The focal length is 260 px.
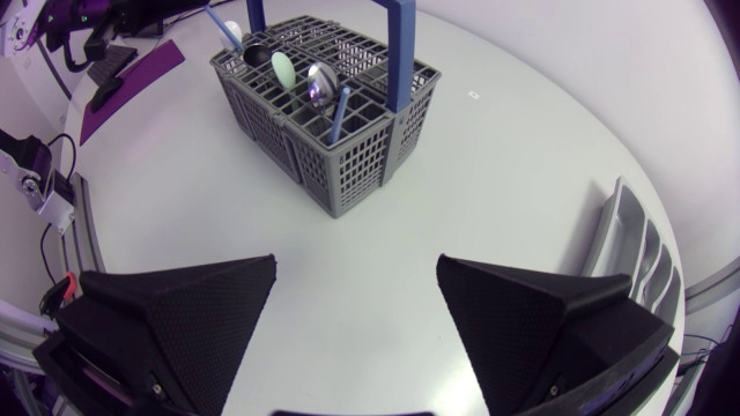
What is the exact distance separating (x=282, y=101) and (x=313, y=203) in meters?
0.123

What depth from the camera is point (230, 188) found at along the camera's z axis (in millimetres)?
296

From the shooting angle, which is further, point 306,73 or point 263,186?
point 263,186

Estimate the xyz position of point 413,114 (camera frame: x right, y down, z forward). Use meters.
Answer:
(0.050, -0.075, 0.235)

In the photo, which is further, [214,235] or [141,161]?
[141,161]

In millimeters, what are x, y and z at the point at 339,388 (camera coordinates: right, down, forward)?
(-19, 180, 195)

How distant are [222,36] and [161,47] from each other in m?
0.572

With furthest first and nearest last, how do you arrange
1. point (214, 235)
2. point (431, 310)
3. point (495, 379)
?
point (214, 235)
point (431, 310)
point (495, 379)

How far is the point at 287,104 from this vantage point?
0.199m

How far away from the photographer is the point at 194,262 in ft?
0.815

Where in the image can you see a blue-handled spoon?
[220, 23]

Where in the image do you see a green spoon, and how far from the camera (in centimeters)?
(283,71), 19.6 centimeters

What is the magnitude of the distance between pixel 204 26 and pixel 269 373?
861 millimetres

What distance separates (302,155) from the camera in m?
0.222

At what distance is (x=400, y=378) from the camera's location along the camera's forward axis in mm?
201

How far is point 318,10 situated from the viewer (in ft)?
1.842

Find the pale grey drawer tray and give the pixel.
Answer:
[630,242]

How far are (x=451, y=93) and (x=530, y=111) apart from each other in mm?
159

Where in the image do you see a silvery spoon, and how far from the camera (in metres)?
(322, 79), 0.172 metres

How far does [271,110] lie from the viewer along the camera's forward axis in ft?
0.640

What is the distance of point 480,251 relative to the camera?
0.869 feet
